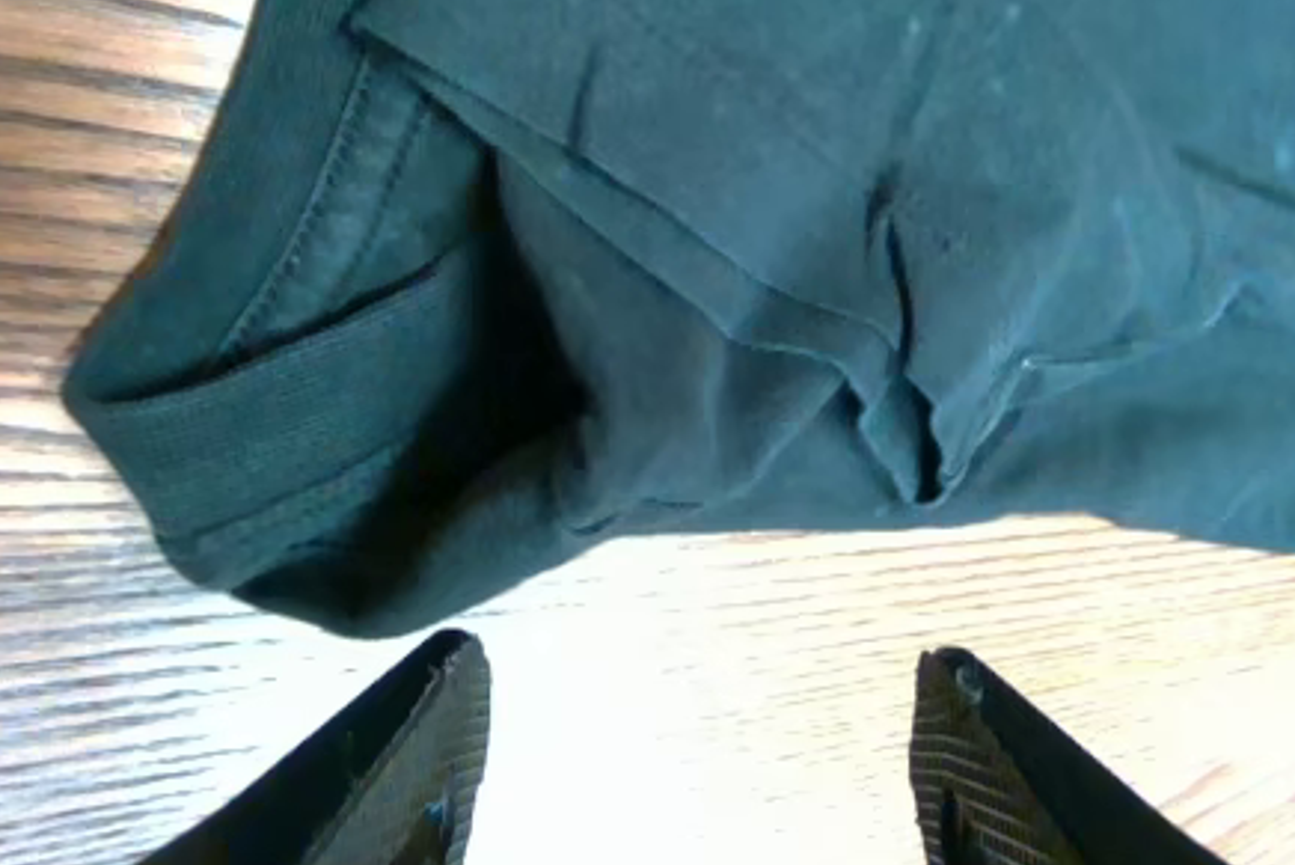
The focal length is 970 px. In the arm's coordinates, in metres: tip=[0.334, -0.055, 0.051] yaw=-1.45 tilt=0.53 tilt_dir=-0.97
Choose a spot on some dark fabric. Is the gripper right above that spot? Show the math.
Dark fabric: pixel (853, 164)
Going straight down, the gripper lands at: (529, 497)
Offset right in the picture: about 0.060 m
Offset up in the picture: about 0.047 m
Picture right, in the arm's axes = (cos(yaw), sin(yaw)) = (cos(-1.45), sin(-1.45)) = (0.121, -0.993)
Picture up, in the arm's axes = (-sin(yaw), cos(yaw)) = (0.993, 0.121)
Move = offset right * picture right + offset up * picture up = 0.060 * (0.121, -0.993) + 0.047 * (0.993, 0.121) = (0.054, -0.054) m
Target = tip + move = (0.334, -0.055) + (0.054, -0.054) = (0.388, -0.109) m
Distance to move = sqrt(0.054^2 + (-0.054)^2) = 0.076 m
Lined up (within 0.02 m)? 0.076 >= 0.02, so no
